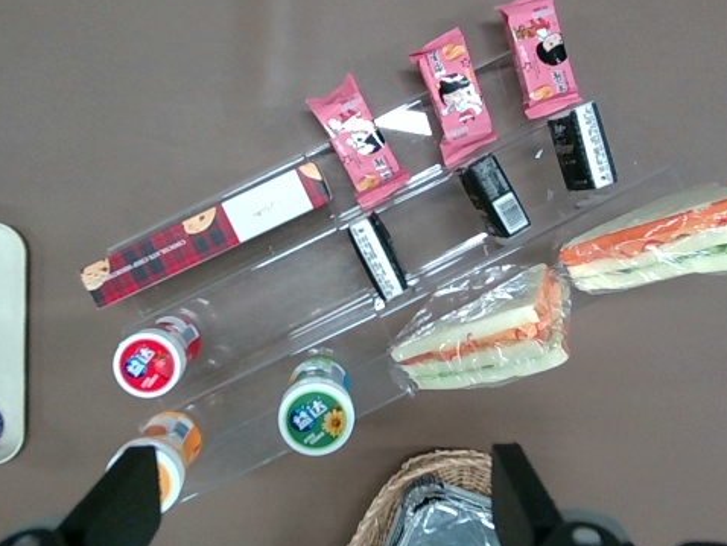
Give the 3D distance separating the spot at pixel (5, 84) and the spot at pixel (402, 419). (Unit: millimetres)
roughly 567 mm
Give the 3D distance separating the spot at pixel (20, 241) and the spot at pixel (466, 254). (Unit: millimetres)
roughly 486 mm
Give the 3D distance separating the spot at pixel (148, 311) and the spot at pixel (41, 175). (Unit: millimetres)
roughly 186 mm
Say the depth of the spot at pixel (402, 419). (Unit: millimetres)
roughly 671 mm
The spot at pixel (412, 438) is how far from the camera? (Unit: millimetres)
roughly 674 mm
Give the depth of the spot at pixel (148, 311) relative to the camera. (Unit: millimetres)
roughly 642 mm
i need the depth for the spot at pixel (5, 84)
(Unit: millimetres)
roughly 618 mm
